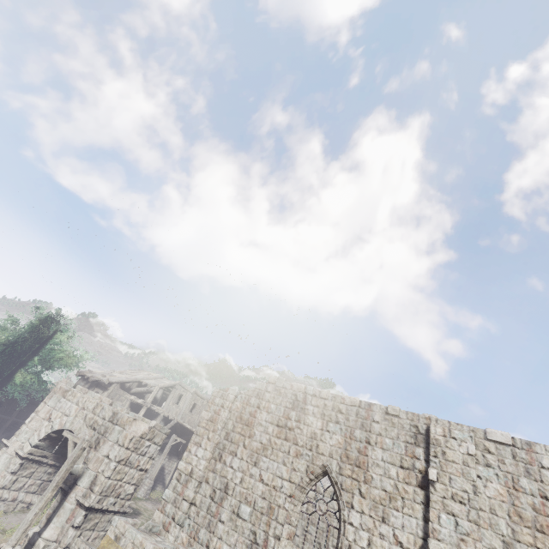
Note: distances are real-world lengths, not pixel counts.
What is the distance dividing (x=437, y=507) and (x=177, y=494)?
382 inches

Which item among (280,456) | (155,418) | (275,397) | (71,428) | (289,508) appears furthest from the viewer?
(155,418)

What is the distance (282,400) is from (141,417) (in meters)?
9.72

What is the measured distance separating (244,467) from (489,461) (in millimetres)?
8898

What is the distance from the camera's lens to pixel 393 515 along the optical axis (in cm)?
891

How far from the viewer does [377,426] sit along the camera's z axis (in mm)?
10766

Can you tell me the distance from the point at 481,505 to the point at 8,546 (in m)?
16.1

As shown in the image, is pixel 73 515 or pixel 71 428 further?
pixel 71 428

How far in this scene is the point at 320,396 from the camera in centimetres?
1232

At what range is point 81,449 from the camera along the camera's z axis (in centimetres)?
1171

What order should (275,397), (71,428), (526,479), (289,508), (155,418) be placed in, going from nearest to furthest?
(526,479)
(289,508)
(275,397)
(71,428)
(155,418)

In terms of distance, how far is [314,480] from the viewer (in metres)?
10.5

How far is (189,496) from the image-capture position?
1111cm

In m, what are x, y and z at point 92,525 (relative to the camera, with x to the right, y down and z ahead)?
(-8.11, 11.16, 12.21)

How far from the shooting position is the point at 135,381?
2688 cm

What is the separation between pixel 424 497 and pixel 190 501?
8699 millimetres

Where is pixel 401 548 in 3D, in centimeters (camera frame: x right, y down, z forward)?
(388, 835, 837)

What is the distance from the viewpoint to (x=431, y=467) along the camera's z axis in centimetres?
921

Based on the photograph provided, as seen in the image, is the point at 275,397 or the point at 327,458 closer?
the point at 327,458

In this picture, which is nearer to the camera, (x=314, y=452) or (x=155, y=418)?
(x=314, y=452)

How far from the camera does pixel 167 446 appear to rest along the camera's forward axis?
961 inches

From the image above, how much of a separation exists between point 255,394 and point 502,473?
9495 millimetres

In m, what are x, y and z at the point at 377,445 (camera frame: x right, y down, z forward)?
(3.90, 6.45, 10.34)
